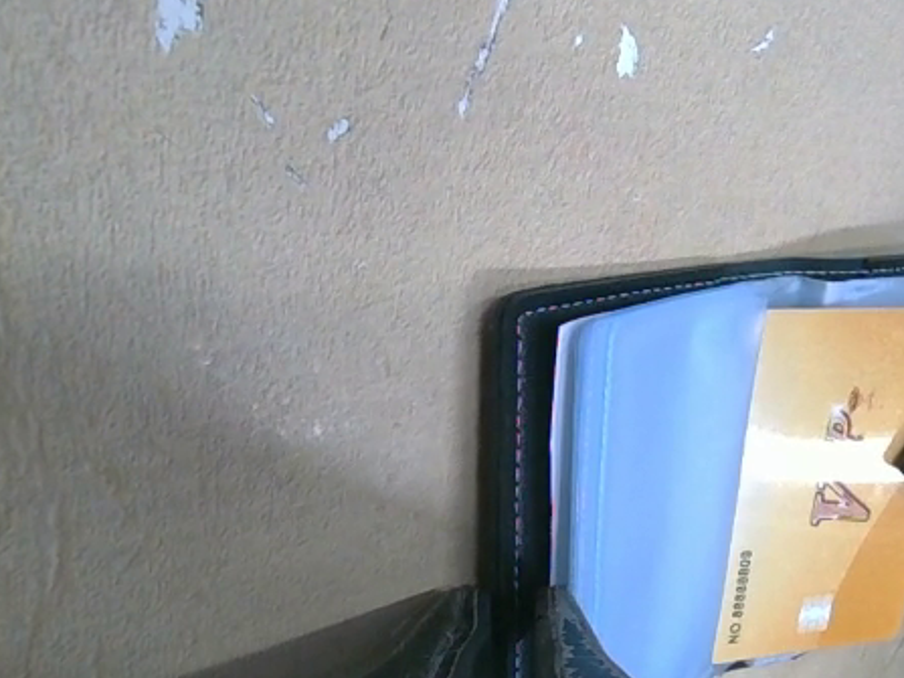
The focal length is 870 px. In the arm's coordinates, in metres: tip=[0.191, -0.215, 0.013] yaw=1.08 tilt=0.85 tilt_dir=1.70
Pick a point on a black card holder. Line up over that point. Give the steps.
Black card holder: at (528, 314)
Going straight down, the gripper lands at: (480, 587)
Gap right in the image: about 0.006 m
Gap up in the image: about 0.048 m
Image right, in the arm's axes = (cos(yaw), sin(yaw)) = (cos(1.08), sin(1.08)) = (0.471, 0.882)
Image up, in the arm's axes = (-sin(yaw), cos(yaw)) = (-0.882, 0.471)
Move = gap right * image right + gap up * image up = 0.006 * (0.471, 0.882) + 0.048 * (-0.882, 0.471) = (-0.040, 0.028) m
New position = tip + move = (0.191, -0.215) + (-0.040, 0.028) = (0.151, -0.187) m
Distance to move = sqrt((-0.040)^2 + 0.028^2) = 0.049 m
Lined up already (within 0.02 m)? 0.049 >= 0.02, so no
